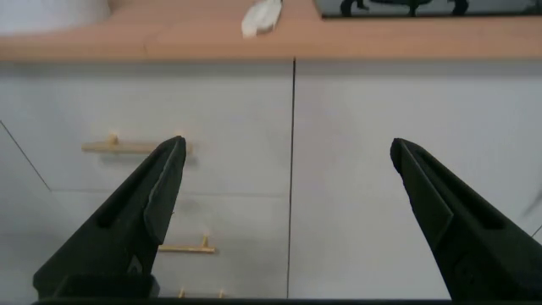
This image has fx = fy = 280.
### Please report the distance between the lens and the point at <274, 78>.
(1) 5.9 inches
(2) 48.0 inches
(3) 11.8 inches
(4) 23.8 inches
3

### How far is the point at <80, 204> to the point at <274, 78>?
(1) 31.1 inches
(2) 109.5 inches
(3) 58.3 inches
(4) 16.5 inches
4

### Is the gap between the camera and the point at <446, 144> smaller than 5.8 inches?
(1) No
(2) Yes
1

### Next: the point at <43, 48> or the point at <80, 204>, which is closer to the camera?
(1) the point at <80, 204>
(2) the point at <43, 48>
2

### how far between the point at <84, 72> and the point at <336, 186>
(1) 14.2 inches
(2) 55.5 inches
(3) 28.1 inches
1

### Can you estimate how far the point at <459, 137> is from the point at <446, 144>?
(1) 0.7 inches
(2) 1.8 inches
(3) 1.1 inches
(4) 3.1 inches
1

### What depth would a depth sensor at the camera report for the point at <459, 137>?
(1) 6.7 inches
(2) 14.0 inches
2

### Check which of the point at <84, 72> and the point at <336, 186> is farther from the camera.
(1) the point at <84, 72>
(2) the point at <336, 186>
2

